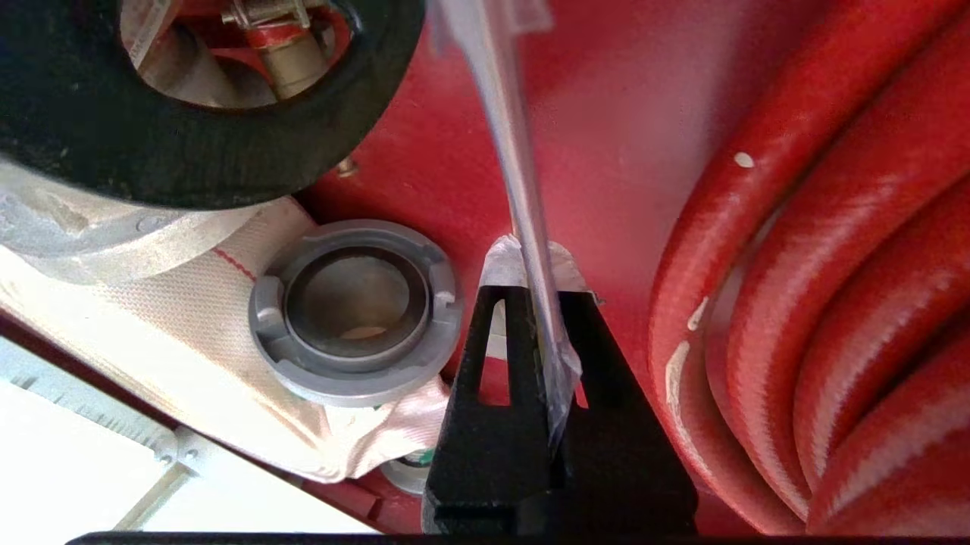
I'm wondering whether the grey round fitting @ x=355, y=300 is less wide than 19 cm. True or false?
True.
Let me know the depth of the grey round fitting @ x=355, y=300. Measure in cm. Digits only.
26.7
